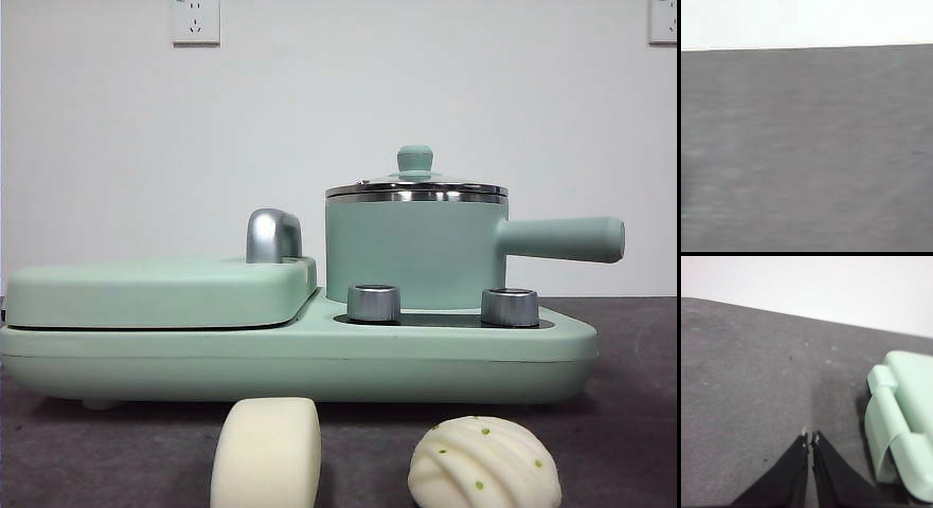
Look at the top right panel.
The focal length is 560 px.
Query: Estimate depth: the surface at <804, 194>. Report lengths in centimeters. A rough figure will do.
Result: 40 centimeters
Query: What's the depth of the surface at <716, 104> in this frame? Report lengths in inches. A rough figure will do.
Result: 22 inches
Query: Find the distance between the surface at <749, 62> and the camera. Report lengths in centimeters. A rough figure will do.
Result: 68 centimeters
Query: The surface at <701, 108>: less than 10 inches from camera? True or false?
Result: false
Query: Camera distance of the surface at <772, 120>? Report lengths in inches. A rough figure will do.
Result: 21 inches
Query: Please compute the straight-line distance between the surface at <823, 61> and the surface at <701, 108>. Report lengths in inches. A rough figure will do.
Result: 7 inches
